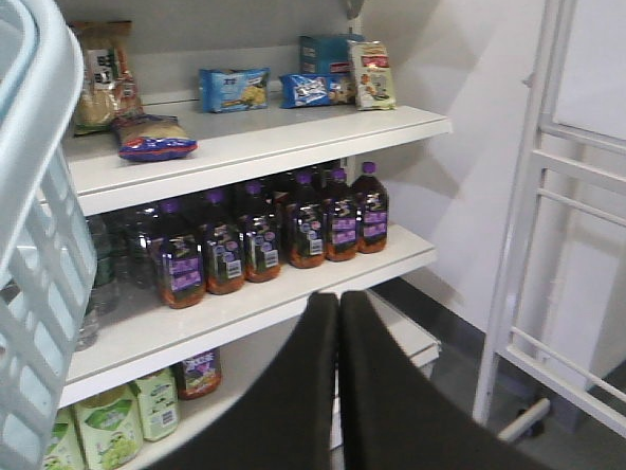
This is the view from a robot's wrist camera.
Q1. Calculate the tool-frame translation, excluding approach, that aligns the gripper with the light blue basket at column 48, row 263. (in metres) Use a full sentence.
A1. To line the gripper up with the light blue basket at column 48, row 263 in its own frame, it should move 0.12 m to the left and 0.03 m down.

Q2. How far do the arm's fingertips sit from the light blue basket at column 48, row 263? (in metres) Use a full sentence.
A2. From the fingertips, the distance to the light blue basket at column 48, row 263 comes to 0.16 m.

